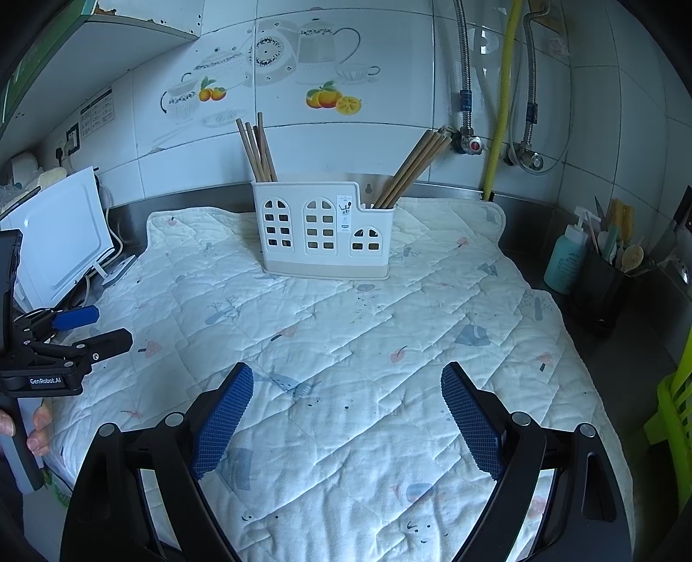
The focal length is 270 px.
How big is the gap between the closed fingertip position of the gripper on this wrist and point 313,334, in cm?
16.8

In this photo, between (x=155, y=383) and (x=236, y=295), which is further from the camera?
(x=236, y=295)

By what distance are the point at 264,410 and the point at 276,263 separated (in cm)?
23.3

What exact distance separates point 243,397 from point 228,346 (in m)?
0.197

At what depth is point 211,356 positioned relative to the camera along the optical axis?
262 millimetres

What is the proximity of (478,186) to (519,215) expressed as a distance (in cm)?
10.9

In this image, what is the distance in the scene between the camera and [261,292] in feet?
1.183

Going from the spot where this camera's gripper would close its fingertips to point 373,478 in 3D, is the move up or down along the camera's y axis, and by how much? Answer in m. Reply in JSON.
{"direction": "down", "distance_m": 0.103}

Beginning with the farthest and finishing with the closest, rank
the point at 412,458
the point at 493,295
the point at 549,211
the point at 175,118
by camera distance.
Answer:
the point at 549,211, the point at 175,118, the point at 493,295, the point at 412,458

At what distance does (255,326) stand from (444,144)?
302mm

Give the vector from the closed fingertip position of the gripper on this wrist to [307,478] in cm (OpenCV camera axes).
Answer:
(-3.0, 10.3, 3.6)

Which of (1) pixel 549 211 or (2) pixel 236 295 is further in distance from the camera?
(1) pixel 549 211

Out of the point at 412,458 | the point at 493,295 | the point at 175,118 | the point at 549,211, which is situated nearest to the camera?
the point at 412,458

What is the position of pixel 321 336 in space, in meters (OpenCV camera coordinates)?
(-0.026, 0.047, 0.292)

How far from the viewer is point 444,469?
6.51 inches

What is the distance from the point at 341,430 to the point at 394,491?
69 mm

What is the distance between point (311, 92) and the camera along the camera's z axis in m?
0.376

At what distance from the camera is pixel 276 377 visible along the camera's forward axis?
0.245 m

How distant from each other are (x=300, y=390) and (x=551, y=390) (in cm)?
26.7

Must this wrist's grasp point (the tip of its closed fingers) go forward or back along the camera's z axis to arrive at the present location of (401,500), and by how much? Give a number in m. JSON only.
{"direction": "forward", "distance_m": 0.019}

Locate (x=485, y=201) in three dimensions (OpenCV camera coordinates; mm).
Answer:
(273, -180, 443)

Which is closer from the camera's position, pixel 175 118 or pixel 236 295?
pixel 236 295

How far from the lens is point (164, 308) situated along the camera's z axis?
325mm

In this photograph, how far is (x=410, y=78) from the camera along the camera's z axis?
34.9 cm

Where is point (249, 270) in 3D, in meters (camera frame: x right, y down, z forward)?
(-0.155, -0.037, 0.411)

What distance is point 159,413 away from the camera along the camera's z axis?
0.195m

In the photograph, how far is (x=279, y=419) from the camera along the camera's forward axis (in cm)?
20.8
